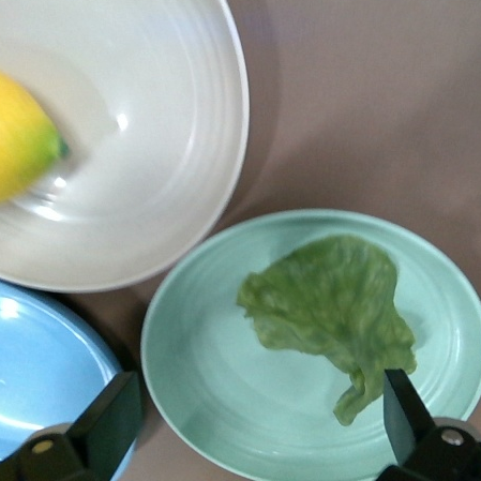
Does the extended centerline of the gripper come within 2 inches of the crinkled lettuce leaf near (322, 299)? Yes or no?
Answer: Yes.
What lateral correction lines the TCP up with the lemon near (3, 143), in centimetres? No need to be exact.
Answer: Something like 11 centimetres to the left.
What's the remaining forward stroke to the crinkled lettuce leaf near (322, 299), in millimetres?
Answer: Around 57 millimetres forward.
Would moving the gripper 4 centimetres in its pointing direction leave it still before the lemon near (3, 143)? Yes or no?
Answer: No.
